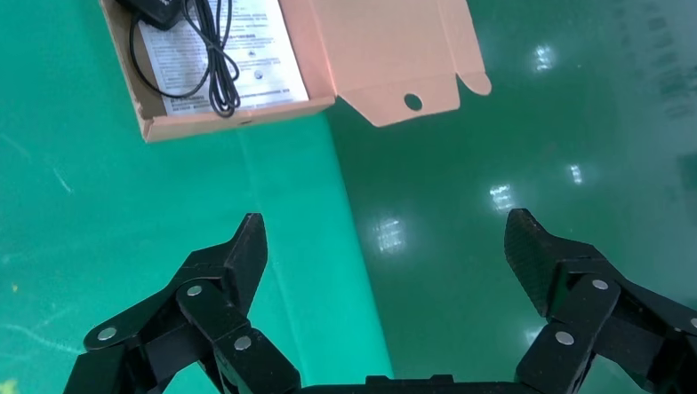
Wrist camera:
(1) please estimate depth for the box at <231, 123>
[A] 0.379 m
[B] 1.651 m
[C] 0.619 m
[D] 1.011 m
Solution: A
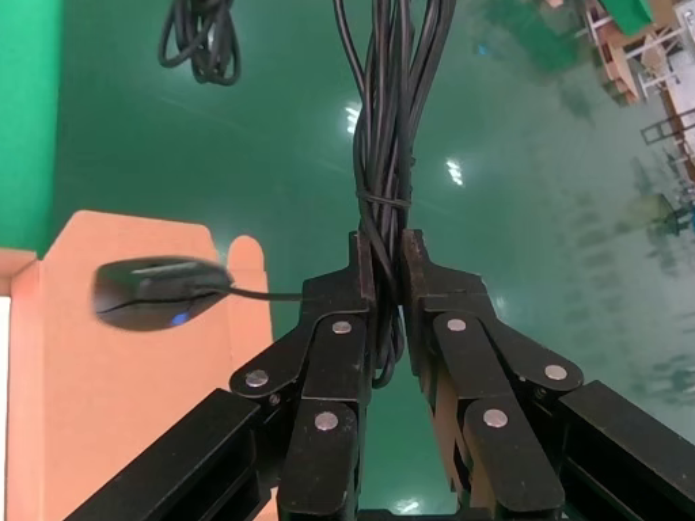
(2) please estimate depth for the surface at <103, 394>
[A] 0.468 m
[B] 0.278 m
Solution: A
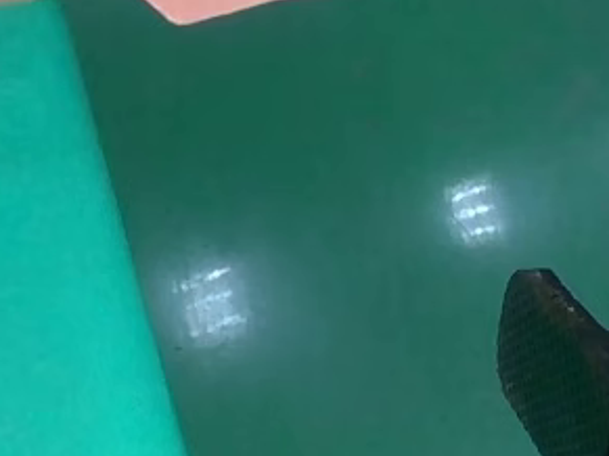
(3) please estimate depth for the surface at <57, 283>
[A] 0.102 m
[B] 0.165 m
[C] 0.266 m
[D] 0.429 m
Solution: D
